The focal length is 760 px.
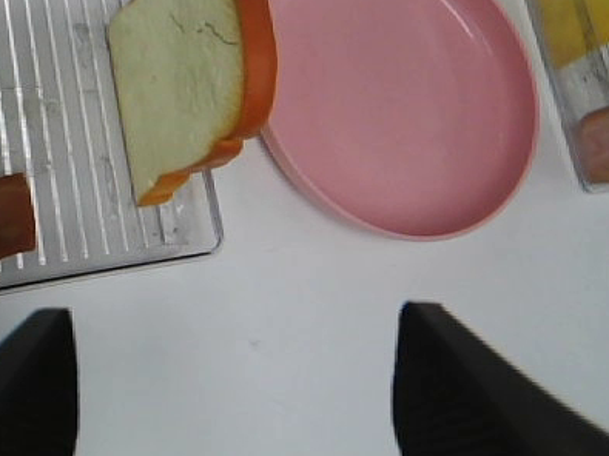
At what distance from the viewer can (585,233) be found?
1.844ft

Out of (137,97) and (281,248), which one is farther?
(281,248)

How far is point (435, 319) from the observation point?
0.114 metres

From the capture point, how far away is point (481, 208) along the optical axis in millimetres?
494

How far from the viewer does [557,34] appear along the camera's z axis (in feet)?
1.860

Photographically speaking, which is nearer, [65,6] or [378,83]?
[65,6]

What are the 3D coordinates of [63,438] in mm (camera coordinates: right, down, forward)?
(-35, 30, 110)

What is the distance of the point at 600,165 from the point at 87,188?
355mm

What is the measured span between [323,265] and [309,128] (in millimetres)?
84

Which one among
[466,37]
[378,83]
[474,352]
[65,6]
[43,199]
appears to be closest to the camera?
[474,352]

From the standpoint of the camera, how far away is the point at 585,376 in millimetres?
535

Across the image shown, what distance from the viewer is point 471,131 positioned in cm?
52.4

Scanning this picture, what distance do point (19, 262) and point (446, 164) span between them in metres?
0.279

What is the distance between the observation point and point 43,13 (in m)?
0.413

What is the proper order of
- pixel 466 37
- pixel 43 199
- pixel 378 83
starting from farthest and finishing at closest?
1. pixel 466 37
2. pixel 378 83
3. pixel 43 199

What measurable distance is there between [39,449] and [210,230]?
33.4cm

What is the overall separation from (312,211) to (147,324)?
0.123m

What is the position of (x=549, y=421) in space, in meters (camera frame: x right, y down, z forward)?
(0.026, 0.021, 0.089)

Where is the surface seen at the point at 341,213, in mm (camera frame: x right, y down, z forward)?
(21, -9, 446)

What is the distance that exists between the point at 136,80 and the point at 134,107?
1.4 centimetres

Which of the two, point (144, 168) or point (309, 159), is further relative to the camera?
point (309, 159)

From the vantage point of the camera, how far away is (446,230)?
481 millimetres

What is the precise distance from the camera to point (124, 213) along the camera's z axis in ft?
1.346
